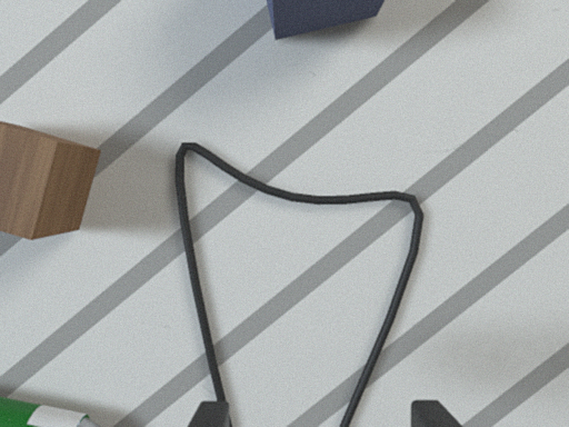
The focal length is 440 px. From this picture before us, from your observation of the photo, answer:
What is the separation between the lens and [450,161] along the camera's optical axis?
0.524 ft

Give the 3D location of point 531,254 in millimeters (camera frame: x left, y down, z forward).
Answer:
(-91, 15, 162)

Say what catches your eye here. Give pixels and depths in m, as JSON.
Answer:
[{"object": "block", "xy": [42, 182], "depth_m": 0.130}]

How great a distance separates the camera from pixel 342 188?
160 millimetres

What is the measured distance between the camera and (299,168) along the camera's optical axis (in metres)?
0.160

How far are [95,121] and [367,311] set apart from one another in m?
0.122

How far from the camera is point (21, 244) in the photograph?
0.162 meters

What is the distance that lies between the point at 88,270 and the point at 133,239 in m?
0.021

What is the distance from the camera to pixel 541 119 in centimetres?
15.9

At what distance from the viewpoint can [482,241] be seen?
16.1cm

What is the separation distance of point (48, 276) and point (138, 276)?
33mm

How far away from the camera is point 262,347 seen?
0.538 feet

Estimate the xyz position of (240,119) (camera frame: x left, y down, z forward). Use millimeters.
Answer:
(16, -34, 159)

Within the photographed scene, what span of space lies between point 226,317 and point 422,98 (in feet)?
0.354

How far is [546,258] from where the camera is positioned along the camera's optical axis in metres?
0.162
